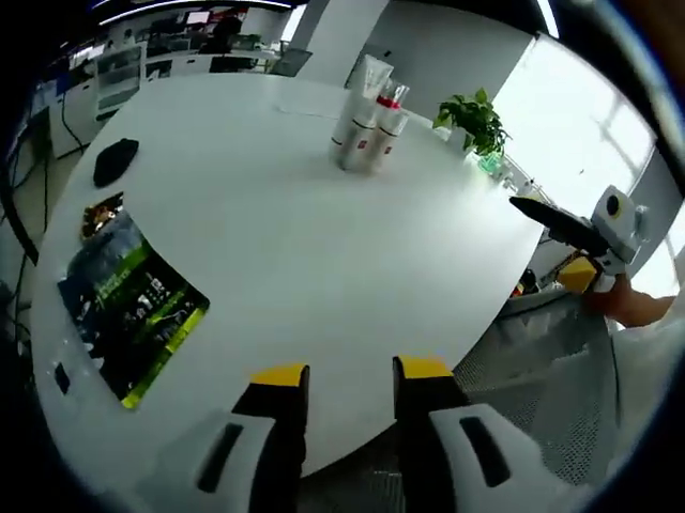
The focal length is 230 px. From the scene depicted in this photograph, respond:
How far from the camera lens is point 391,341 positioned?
0.631 feet

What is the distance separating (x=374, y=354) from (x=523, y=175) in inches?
97.34

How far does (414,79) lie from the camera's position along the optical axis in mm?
2153

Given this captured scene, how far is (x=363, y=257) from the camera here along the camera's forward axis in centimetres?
24.4

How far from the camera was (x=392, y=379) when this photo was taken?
0.17 m

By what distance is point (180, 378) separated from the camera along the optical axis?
0.11 meters

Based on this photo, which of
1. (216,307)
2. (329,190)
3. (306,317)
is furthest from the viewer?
(329,190)

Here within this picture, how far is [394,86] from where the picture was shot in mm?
281

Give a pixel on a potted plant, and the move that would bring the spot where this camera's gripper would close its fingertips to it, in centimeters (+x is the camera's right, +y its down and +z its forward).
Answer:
(471, 117), offset (59.4, -71.0, 67.0)

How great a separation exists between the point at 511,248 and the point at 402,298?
434 millimetres

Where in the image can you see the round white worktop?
(321, 246)

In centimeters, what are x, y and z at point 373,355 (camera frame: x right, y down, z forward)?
(2.3, 8.4, 17.8)

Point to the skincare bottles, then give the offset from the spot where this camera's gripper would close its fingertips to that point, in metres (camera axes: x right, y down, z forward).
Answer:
(366, 126), offset (0.032, -0.238, 0.162)

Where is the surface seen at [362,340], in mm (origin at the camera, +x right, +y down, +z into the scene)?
(14, 72, 184)

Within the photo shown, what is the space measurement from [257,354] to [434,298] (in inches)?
7.75

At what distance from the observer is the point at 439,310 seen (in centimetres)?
23.9

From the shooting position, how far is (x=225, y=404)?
112 mm

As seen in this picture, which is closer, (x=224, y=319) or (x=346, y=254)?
(x=224, y=319)

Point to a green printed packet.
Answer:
[131, 302]

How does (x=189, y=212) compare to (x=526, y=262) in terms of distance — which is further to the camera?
(x=526, y=262)

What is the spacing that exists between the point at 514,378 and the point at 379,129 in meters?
0.40
